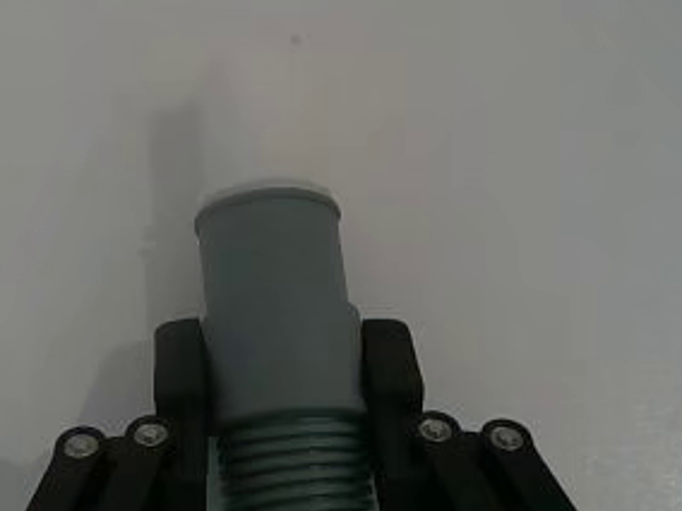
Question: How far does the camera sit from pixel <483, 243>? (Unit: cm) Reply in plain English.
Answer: The z-distance from the camera to pixel <483, 243> is 19.9 centimetres.

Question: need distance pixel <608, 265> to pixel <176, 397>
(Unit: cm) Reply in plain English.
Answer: The vector from pixel <608, 265> to pixel <176, 397> has a length of 9.8 centimetres.

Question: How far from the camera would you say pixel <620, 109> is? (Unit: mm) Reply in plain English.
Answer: Pixel <620, 109> lies at roughly 219 millimetres from the camera.

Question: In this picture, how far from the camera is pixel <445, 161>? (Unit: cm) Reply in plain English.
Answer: The z-distance from the camera to pixel <445, 161> is 20.4 centimetres.

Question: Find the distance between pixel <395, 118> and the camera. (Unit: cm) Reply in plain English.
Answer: In this image, the depth of pixel <395, 118> is roughly 20.5 centimetres.

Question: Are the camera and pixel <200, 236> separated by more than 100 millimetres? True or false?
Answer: true

